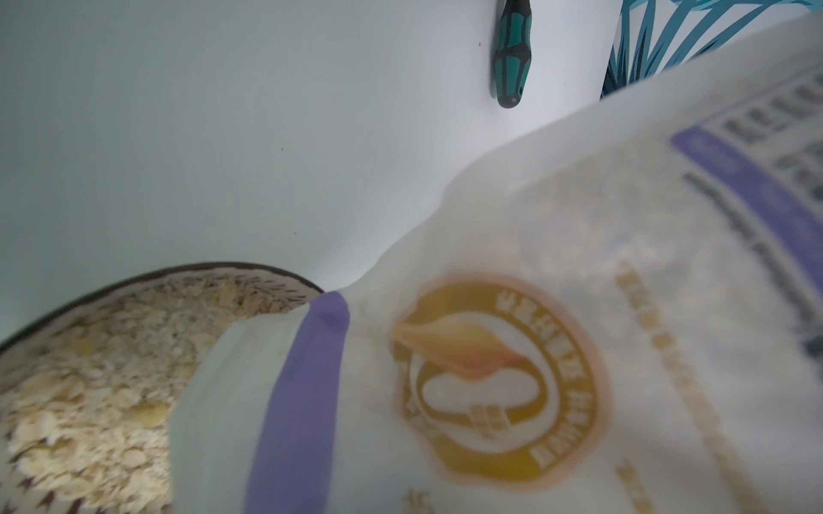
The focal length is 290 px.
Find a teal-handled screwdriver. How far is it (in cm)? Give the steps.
Pixel: (512, 58)
Opposite edges: (497, 51), (531, 56)
Size in pixels = sqrt((531 - 497)**2 + (56 - 51)**2) = 34 px
Actual size ~ 2.9 cm
Distance from the camera = focal length * actual size / size in pixels = 290 * 2.9 / 34 = 24.7 cm
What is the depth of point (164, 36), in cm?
10.4
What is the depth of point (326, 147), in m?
0.159
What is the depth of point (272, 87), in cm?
13.3
